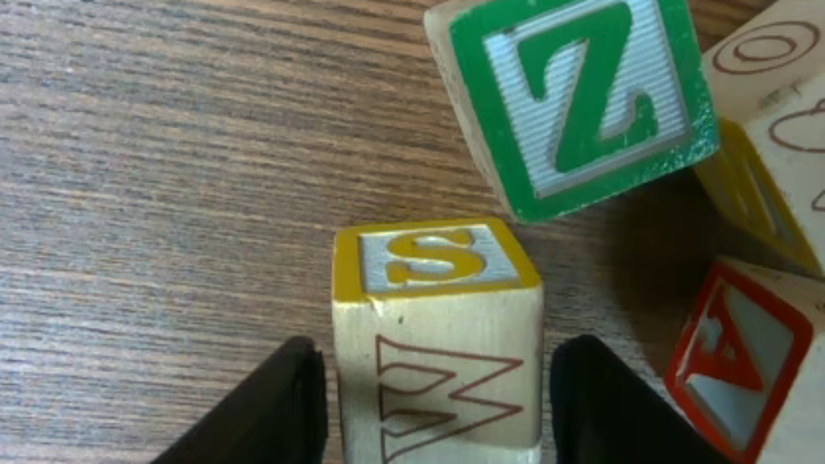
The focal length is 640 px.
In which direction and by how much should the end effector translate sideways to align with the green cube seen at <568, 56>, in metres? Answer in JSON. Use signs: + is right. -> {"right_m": 0.016}
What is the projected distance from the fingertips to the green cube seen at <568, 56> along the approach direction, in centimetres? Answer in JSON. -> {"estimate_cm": 0.7}
